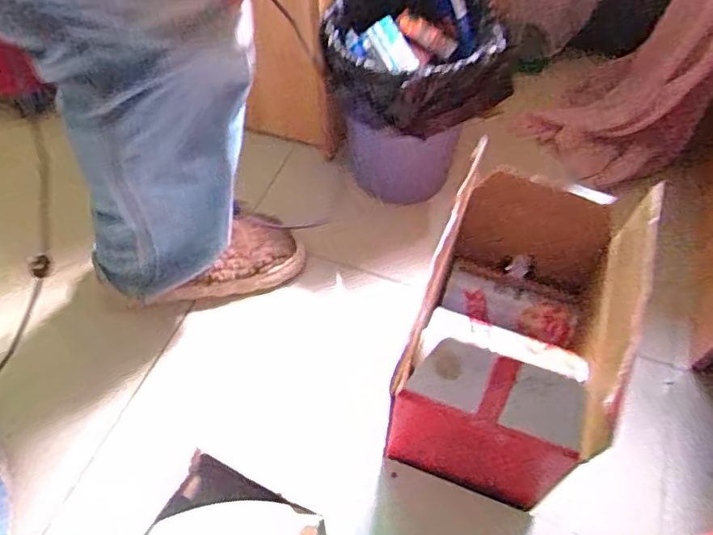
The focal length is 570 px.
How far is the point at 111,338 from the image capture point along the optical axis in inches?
49.10

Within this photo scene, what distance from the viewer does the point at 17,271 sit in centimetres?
117.9

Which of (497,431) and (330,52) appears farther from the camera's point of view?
(330,52)

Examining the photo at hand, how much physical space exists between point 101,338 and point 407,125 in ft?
2.916

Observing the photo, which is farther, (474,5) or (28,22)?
(474,5)

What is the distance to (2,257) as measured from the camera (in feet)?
3.855

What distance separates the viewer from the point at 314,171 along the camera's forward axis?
3.121 ft

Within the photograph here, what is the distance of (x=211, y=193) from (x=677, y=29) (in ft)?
2.261

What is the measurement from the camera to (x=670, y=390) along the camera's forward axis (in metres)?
0.677

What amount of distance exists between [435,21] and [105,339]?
945mm

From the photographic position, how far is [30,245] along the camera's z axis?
47.14 inches

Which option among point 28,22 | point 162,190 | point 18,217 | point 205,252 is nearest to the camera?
point 28,22

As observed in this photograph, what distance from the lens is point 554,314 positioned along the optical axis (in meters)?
0.514

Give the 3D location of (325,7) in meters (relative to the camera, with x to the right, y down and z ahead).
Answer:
(-0.039, -0.328, 0.723)

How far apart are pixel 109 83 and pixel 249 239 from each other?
0.339 meters

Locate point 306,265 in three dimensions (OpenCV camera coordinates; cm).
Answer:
(-6.9, -0.3, 79.0)

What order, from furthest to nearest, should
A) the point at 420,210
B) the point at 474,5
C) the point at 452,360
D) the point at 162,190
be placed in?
the point at 420,210, the point at 474,5, the point at 162,190, the point at 452,360

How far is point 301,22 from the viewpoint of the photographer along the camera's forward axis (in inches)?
27.90

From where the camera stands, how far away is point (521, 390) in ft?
1.155

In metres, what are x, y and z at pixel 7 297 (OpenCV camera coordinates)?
(-0.707, 0.061, 1.159)

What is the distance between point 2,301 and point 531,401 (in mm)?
1146

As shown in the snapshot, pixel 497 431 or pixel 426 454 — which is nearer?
pixel 497 431

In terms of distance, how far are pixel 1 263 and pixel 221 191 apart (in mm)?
836
